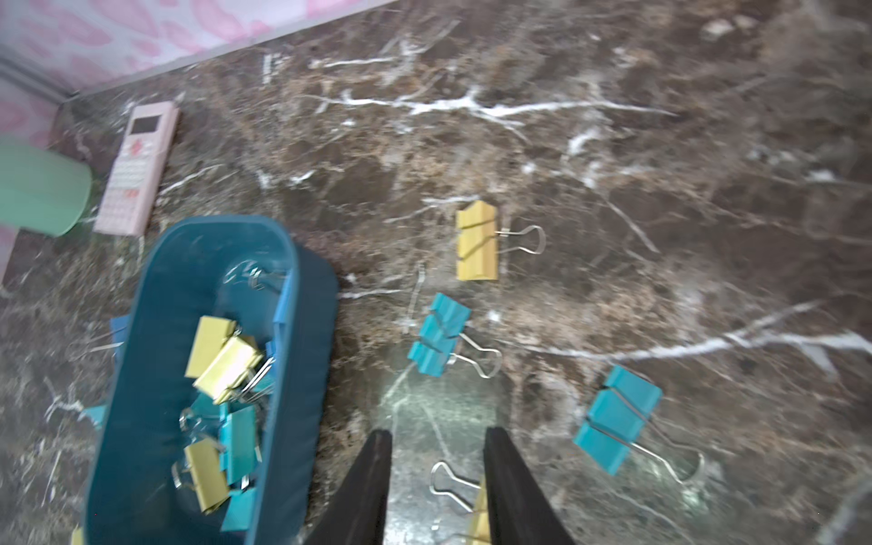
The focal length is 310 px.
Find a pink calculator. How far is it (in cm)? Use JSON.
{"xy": [137, 169], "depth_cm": 37.6}
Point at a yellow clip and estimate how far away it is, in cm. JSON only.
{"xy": [201, 453], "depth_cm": 25.7}
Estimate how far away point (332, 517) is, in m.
0.06
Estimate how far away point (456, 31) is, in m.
0.28
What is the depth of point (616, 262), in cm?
19.8
